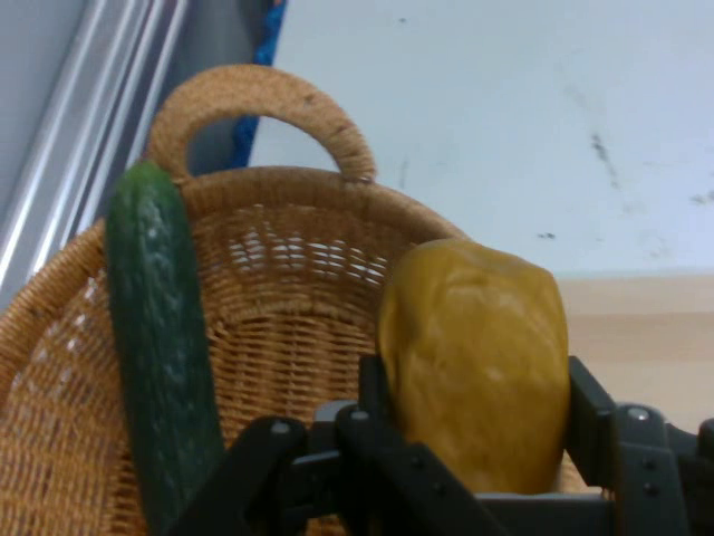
For the yellow potato at pixel [474, 362] versus the cucumber at pixel [162, 347], the deeper object is the cucumber.
In this photo, of the spot at pixel [277, 285] and the spot at pixel [558, 63], the more distant one is the spot at pixel [558, 63].
The camera is separated from the spot at pixel [116, 504] by 0.339 m.
When the spot at pixel [46, 392] and the spot at pixel [528, 428] are compared by distance to the camera, the closer is the spot at pixel [528, 428].
Of the spot at pixel [307, 402] and the spot at pixel [406, 403], the shallower in depth is the spot at pixel [406, 403].
